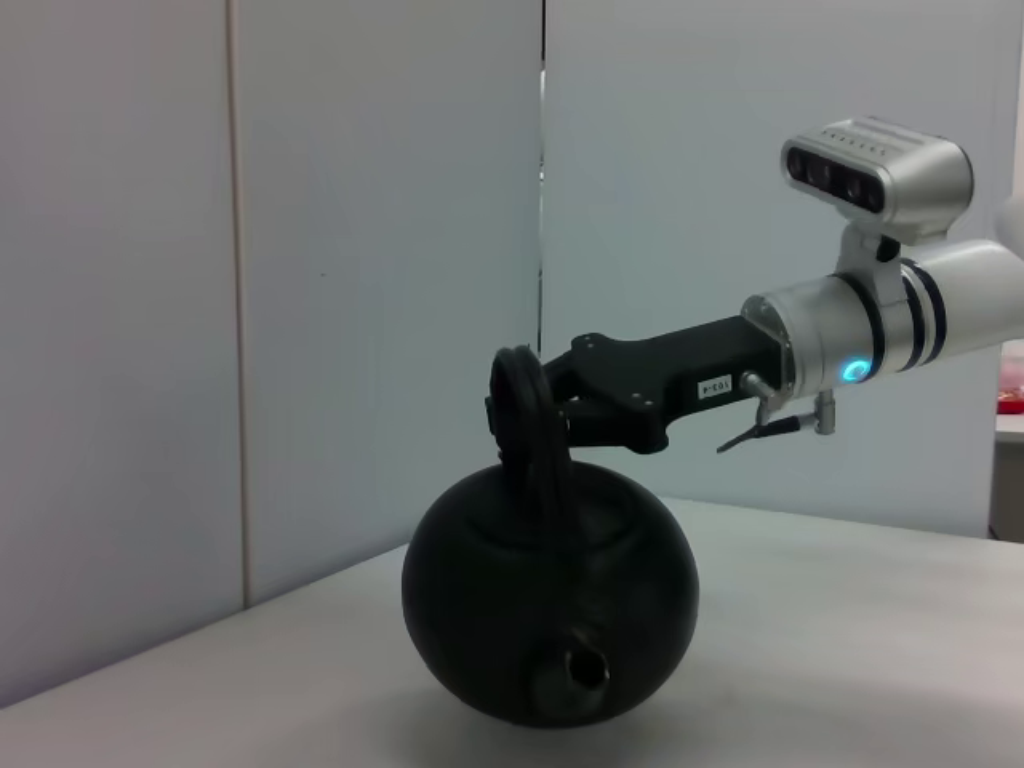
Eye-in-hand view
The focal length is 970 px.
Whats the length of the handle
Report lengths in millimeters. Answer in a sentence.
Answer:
At its longest, the handle measures roughly 81 mm.
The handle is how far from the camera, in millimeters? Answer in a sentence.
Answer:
The distance from the camera to the handle is 385 mm.
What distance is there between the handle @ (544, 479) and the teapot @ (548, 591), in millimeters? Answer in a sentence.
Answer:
The handle and the teapot sit about 43 mm from each other.
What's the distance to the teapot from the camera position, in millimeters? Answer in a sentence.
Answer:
In this image, the depth of the teapot is roughly 375 mm.
